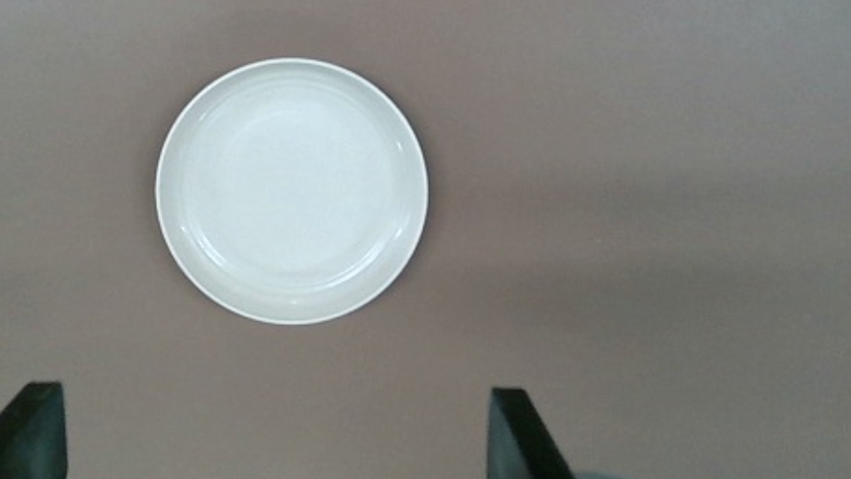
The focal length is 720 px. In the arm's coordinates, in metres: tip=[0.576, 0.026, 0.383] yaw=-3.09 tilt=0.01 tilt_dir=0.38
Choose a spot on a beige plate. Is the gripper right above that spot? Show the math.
Beige plate: at (291, 191)
Spot straight below the gripper: (318, 159)
Error right in the image ≈ -0.020 m
Error up in the image ≈ -0.023 m
Image right, in the arm's axes = (cos(yaw), sin(yaw)) = (cos(-3.09), sin(-3.09)) = (-0.999, -0.052)
Image up, in the arm's axes = (-sin(yaw), cos(yaw)) = (0.052, -0.999)
Move = error right × image right + error up × image up = -0.020 × (-0.999, -0.052) + (-0.023) × (0.052, -0.999) = (0.019, 0.024) m
Goal = tip + move = (0.576, 0.026) + (0.019, 0.024) = (0.595, 0.050) m
Length of the move = √(0.019² + 0.024²) = 0.031 m
Lined up (within 0.02 m)? 0.031 ≥ 0.02, so no
